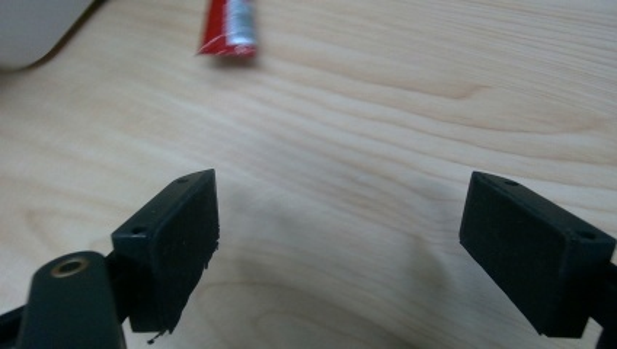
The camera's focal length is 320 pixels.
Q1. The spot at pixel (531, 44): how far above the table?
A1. Measured up from the table, the spot at pixel (531, 44) is at 0 millimetres.

